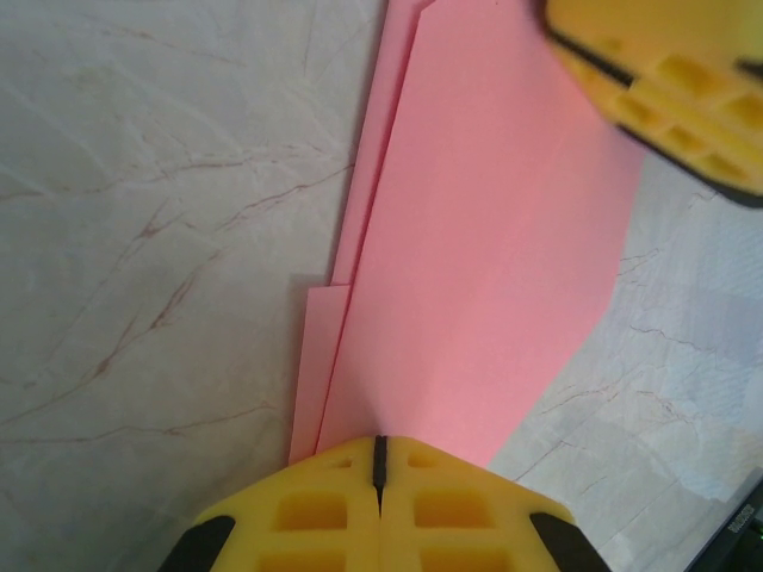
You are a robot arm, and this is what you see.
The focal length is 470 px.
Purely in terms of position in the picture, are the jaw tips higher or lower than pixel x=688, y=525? Higher
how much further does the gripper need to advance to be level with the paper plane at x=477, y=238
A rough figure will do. Approximately 24 millimetres
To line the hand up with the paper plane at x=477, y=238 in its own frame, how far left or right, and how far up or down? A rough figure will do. 21 millimetres right, 39 millimetres up
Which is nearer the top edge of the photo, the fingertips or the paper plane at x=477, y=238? The paper plane at x=477, y=238
